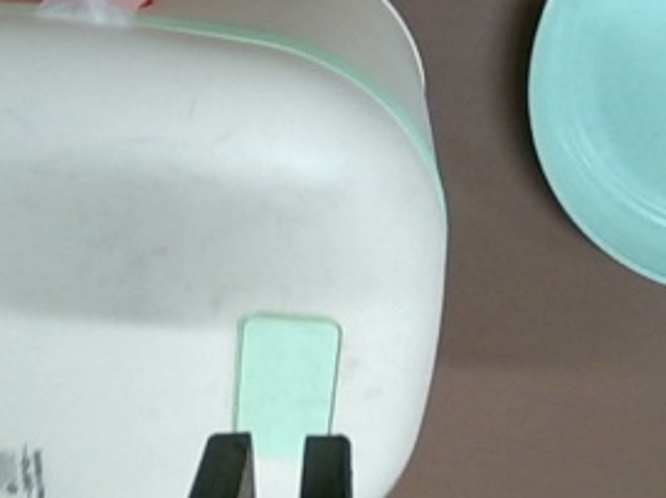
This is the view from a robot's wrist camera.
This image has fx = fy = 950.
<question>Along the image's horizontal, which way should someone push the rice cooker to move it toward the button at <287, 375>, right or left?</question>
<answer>Right.</answer>
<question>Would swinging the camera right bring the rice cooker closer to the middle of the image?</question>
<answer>No.</answer>
